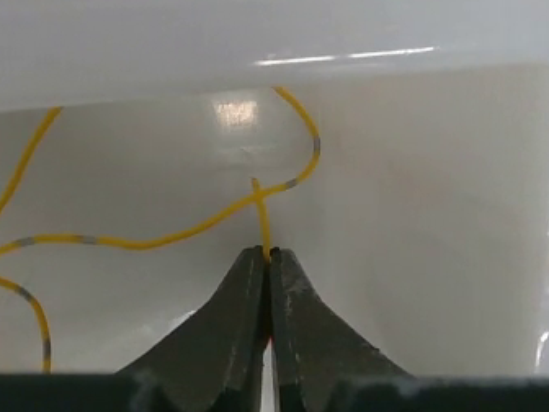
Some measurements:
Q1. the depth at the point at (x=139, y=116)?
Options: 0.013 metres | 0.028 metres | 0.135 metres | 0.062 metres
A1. 0.135 metres

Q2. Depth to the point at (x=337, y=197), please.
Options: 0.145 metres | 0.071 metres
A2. 0.145 metres

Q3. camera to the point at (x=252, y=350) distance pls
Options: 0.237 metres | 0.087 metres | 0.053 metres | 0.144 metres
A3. 0.087 metres

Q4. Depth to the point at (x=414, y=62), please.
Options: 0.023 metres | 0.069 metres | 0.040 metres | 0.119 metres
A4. 0.069 metres

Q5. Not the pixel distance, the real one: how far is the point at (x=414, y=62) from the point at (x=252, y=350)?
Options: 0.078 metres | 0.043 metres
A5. 0.043 metres

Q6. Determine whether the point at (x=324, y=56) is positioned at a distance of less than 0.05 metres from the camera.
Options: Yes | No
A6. No

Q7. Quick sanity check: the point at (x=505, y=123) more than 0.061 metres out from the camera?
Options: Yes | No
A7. Yes

